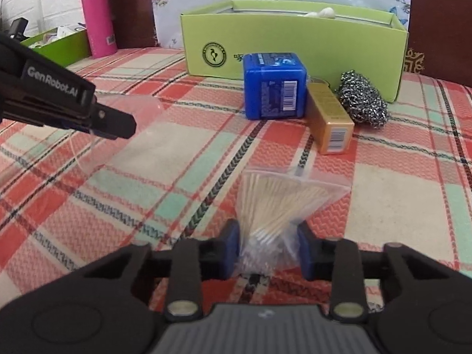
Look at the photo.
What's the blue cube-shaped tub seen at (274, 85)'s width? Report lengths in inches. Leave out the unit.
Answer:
2.3
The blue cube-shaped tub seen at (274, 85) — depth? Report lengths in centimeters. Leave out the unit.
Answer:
25.7
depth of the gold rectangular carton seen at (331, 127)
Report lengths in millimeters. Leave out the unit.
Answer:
221
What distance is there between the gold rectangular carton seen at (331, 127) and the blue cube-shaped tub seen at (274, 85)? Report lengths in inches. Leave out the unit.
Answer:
2.8
